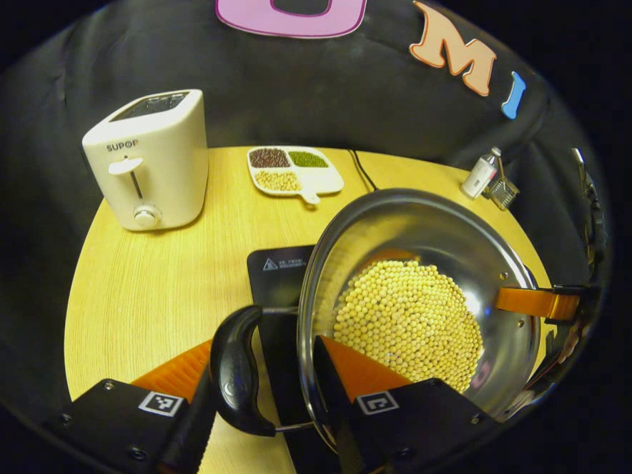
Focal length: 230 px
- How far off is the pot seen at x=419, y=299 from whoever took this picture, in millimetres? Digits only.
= 210
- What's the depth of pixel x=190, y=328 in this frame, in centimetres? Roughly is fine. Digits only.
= 18
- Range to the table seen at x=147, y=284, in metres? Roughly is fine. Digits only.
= 0.19
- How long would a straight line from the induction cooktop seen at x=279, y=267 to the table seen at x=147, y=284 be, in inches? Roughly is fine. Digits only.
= 6
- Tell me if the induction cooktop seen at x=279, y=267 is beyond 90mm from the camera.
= yes
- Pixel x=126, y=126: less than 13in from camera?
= yes
